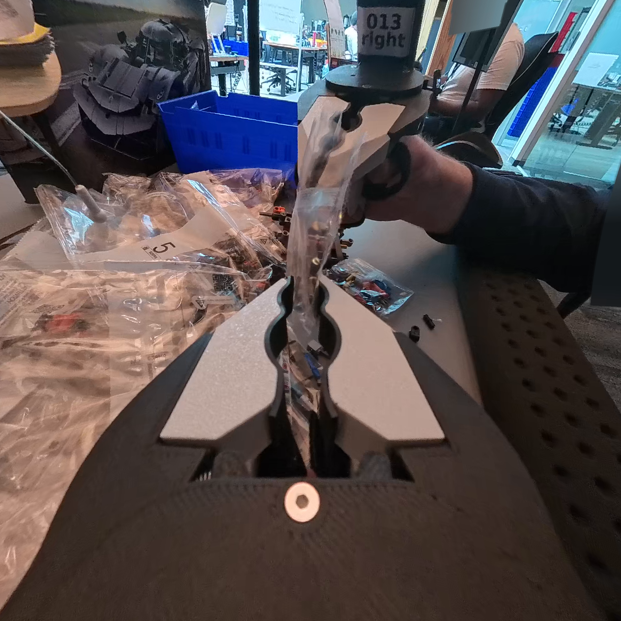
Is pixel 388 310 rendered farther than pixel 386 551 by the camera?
Yes

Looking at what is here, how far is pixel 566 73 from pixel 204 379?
4.73 m

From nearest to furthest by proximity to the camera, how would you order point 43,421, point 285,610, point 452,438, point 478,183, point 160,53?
point 285,610 → point 452,438 → point 43,421 → point 478,183 → point 160,53

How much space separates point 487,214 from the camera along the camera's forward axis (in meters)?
0.30

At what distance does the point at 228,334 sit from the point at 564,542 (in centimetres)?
20.8

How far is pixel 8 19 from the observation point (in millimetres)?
152

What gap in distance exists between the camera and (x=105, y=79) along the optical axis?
36.4cm

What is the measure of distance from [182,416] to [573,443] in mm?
251

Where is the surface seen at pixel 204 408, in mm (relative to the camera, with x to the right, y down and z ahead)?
(-27, 24, 69)

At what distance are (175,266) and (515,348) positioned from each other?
30.7 cm

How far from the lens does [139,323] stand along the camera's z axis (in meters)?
0.21

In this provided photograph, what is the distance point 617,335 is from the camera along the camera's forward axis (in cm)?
146.8

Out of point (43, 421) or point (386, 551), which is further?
point (43, 421)

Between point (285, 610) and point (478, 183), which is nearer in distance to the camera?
point (285, 610)

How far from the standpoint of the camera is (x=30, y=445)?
167 millimetres

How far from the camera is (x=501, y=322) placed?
0.897ft

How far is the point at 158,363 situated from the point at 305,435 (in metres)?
0.12

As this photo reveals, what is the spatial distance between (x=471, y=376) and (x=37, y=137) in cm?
53.9

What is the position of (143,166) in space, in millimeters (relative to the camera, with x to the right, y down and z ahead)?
(-284, -244, 466)

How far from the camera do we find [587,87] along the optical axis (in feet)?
10.73

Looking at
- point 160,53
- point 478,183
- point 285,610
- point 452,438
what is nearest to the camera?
point 285,610

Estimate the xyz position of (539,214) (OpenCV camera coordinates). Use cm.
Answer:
(24.0, -10.1, 29.9)

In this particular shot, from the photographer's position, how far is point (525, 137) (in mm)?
3468
